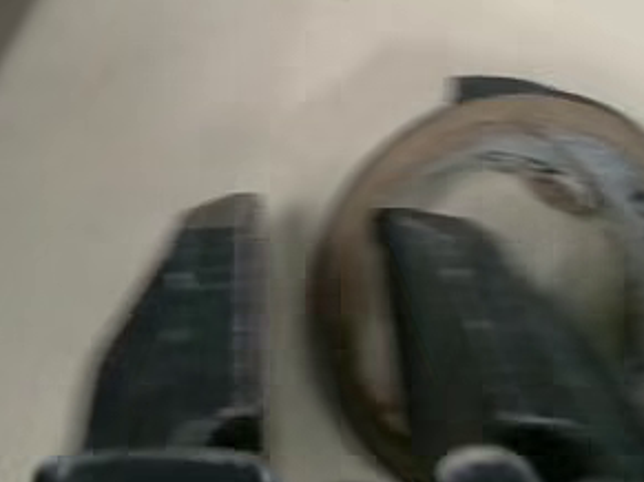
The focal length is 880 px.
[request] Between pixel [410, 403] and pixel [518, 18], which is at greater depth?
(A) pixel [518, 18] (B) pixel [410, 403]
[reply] (A) pixel [518, 18]
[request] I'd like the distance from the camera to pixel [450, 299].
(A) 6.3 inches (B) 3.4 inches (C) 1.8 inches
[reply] (B) 3.4 inches
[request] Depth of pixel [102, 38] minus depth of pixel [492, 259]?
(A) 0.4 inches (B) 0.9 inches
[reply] (B) 0.9 inches
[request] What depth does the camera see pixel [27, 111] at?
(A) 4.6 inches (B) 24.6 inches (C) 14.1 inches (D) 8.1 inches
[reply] (A) 4.6 inches
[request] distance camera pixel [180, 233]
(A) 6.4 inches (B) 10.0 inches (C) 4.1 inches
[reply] (C) 4.1 inches
